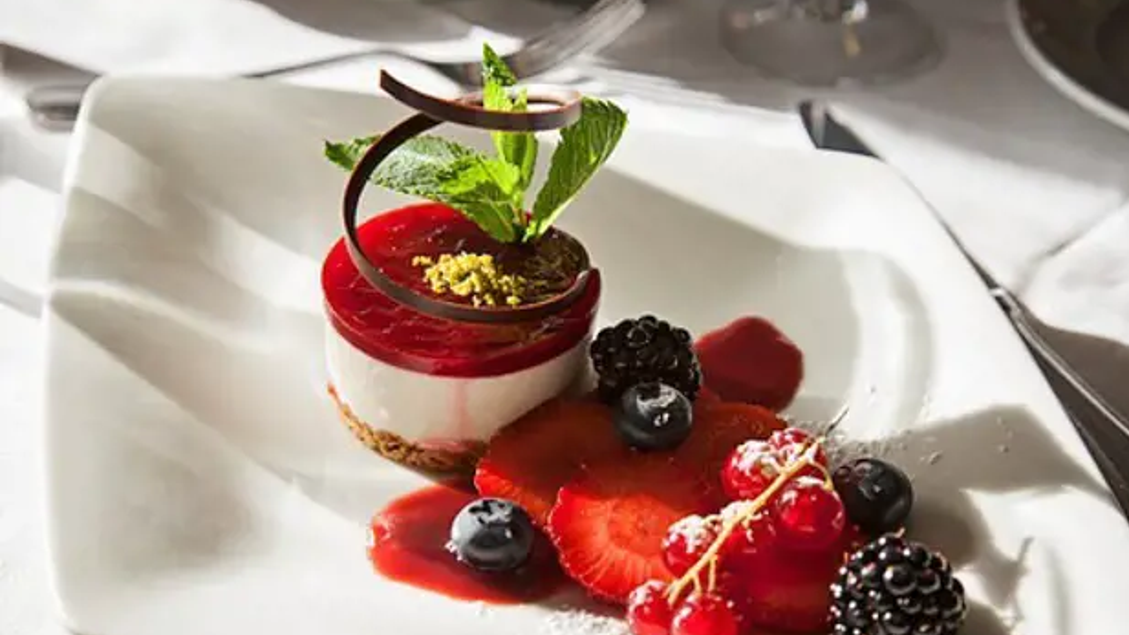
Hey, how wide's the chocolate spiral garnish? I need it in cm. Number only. 5.2
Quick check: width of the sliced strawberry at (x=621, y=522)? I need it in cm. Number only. 3.1
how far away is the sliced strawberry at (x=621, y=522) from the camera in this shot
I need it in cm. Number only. 46.1
